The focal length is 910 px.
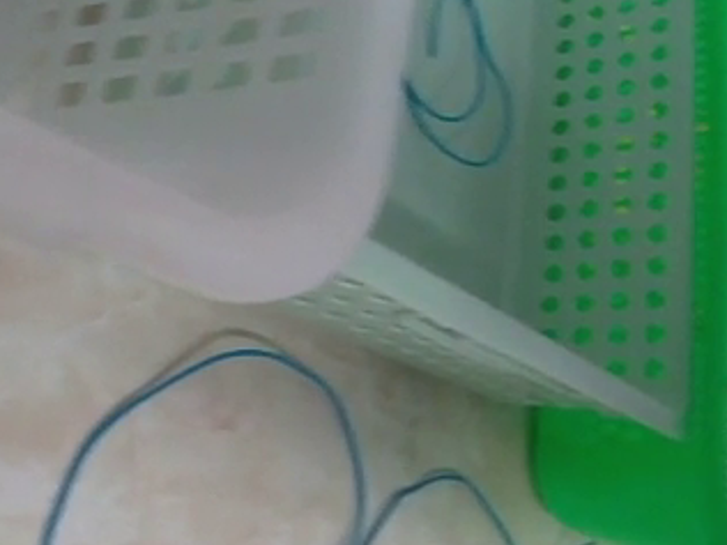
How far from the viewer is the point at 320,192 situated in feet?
0.509

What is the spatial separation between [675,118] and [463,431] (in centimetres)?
16.4

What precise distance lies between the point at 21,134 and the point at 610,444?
0.329m

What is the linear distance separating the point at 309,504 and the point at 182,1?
0.176 m

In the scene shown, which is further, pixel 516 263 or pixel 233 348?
pixel 516 263

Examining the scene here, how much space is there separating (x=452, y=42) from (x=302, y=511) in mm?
214

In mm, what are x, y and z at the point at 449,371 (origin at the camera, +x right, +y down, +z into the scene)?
(32, 37, 342)

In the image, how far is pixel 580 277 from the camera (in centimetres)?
40.2

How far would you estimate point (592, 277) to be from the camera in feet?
1.309

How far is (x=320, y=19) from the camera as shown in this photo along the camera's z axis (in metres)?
0.175

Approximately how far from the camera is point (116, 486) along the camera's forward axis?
240 mm

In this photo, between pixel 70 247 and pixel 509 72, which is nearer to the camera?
pixel 70 247

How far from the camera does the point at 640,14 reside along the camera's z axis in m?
0.428

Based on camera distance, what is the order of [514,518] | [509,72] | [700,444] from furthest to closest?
[509,72] > [514,518] > [700,444]

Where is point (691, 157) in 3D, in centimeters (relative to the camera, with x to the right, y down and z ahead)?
(13.9, -4.9, 39.1)

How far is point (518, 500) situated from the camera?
16.39 inches

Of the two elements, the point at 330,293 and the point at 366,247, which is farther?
the point at 330,293

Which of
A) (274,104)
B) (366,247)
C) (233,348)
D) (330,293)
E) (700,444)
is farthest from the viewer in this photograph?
(700,444)

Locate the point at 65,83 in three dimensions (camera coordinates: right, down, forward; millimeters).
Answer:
(-67, -42, 198)

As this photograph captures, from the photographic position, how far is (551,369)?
26.7 centimetres

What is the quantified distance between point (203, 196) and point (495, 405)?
275 millimetres

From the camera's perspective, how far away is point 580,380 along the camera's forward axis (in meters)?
0.283

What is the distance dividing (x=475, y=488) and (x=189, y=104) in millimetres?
253
